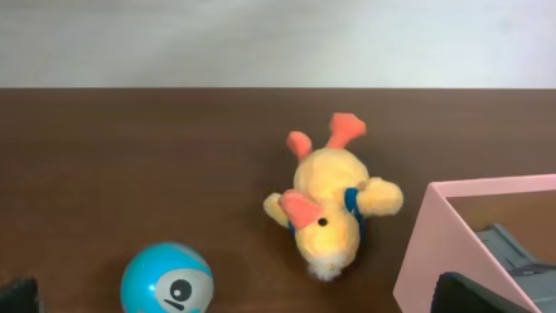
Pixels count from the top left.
Ranking the objects by how close they appear to the image's bottom edge, closest first, does the blue ball rank above the yellow plush duck?
Answer: yes
To find the blue ball in a copy of this photo flipped top-to-bottom, should you look on the right or left?
Answer: left
To give the yellow plush duck more sideways clearance from the blue ball, which way should the yellow plush duck be slid in the image, right or left?
Answer: right
